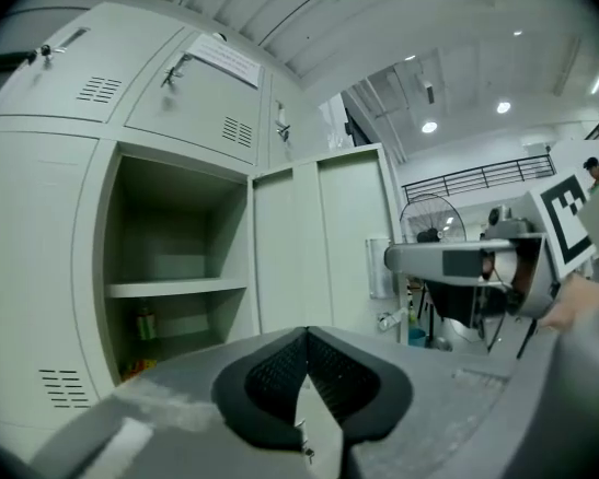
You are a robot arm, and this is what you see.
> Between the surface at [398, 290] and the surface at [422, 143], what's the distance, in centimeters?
It comes to 671 centimeters.
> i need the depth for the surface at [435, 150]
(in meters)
Looks like 4.33 meters.
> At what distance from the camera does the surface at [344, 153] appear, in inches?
Roughly 10 inches from the viewpoint.
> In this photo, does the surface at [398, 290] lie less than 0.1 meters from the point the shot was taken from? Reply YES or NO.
NO
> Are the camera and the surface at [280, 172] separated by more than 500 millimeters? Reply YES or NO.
NO
